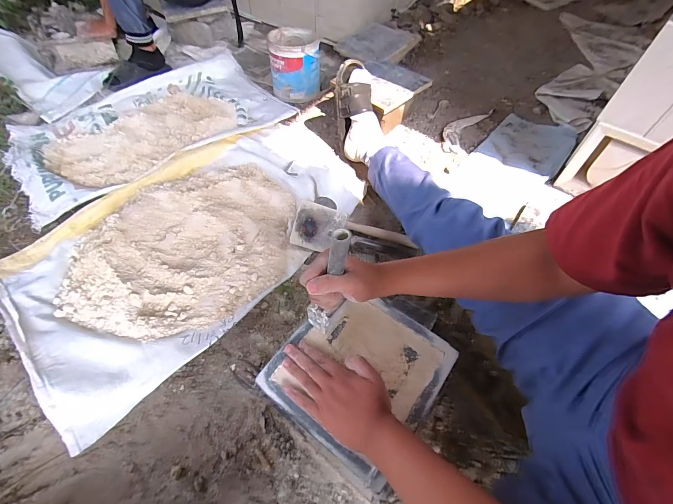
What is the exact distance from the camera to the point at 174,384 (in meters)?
0.624

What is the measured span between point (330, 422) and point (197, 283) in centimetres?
43.7

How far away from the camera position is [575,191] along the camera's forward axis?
2.994 feet

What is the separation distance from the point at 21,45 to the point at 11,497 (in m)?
1.486

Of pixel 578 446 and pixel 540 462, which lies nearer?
pixel 578 446

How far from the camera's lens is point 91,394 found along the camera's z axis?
57.5 centimetres

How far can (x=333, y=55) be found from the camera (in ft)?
4.695

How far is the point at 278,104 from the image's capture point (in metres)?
1.163

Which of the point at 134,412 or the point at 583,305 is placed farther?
the point at 134,412

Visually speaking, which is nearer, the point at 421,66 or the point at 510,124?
the point at 510,124

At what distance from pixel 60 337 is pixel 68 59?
1.117m

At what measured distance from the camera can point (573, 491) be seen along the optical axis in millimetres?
341

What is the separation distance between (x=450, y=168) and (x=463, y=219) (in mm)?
466

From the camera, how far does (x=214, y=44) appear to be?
4.643ft

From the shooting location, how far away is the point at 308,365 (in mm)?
516

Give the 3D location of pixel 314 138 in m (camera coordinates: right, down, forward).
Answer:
(-0.075, -0.378, 1.078)

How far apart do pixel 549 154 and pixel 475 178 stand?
283 mm

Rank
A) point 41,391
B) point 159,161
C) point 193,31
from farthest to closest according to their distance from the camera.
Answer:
point 193,31 > point 159,161 > point 41,391

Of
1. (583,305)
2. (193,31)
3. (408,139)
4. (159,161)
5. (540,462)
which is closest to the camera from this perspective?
(540,462)

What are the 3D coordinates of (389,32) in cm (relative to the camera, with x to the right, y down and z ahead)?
(23.1, -96.2, 141.6)

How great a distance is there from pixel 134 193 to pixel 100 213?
96mm

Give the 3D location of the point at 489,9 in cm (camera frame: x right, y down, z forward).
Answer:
(84.5, -133.7, 178.3)

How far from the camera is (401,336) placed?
1.817 ft
